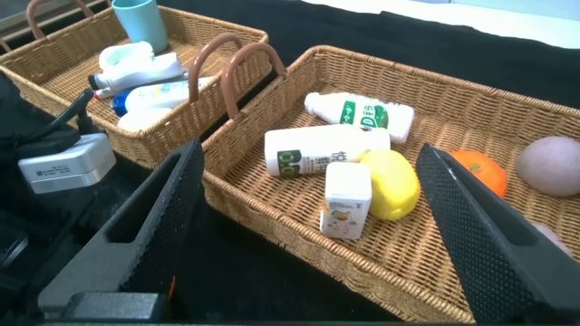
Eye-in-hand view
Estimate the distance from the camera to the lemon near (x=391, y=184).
297 millimeters
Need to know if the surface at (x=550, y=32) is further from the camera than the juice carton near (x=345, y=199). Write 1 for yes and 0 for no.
1
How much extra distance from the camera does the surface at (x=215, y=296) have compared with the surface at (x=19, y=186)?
83 millimeters
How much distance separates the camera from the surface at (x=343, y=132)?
360 millimeters
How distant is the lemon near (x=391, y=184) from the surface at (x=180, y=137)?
292 millimeters
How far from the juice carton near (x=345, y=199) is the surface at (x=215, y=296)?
163 millimeters
